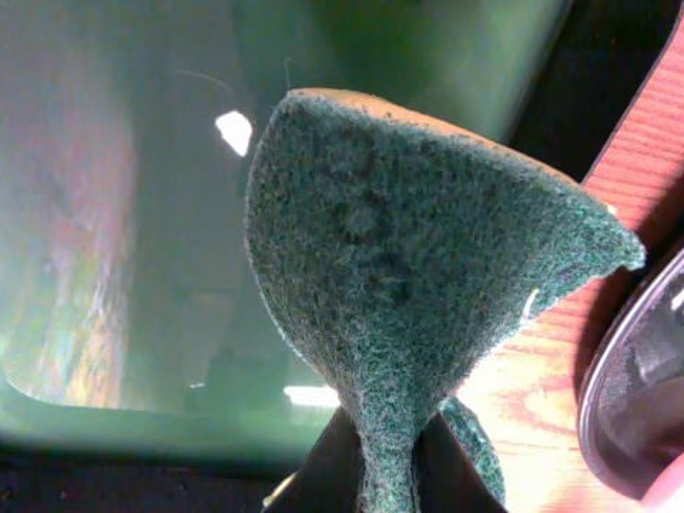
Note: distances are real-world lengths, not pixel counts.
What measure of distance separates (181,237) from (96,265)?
0.032 m

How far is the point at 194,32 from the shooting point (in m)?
0.121

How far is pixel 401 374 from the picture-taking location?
0.245 ft

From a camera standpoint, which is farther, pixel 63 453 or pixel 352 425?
pixel 63 453

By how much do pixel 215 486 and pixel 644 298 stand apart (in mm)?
220

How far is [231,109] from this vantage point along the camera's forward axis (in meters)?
0.133

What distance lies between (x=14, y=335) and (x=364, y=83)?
16.0 cm

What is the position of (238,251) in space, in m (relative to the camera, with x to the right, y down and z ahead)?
(-0.035, -0.002, 0.165)

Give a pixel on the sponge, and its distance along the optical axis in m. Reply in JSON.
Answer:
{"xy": [398, 257], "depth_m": 0.074}

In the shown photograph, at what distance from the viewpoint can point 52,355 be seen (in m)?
0.192

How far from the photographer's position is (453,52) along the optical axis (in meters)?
0.124

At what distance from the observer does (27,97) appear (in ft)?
0.426

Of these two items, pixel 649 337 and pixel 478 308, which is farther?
pixel 649 337

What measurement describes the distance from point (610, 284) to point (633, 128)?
72 mm

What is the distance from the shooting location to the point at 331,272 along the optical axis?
0.255 ft

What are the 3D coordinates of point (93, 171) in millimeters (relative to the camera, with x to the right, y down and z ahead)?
(-73, -25, 144)

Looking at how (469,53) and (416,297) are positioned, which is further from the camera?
(469,53)

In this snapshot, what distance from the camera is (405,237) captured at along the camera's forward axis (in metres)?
0.073
